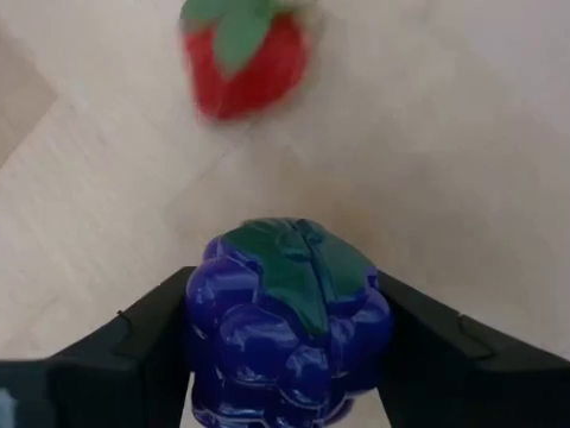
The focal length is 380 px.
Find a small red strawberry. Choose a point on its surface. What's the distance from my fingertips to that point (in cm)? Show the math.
Where the fingertips would meet: at (276, 282), depth ≈ 10.9 cm
Small red strawberry: at (242, 33), depth ≈ 9.2 cm
Forward = object depth - fingertip depth = 9.2 - 10.9 = -1.7 cm
Right of the fingertips ≈ -1.0 cm
Down from the fingertips ≈ -6.2 cm
Straight-line distance = √(forward² + right² + down²) = √((-1.7)² + (-1.0)² + (-6.2)²) = 6.5 cm
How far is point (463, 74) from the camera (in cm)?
10.7
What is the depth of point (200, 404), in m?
0.09
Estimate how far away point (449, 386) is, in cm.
6.2
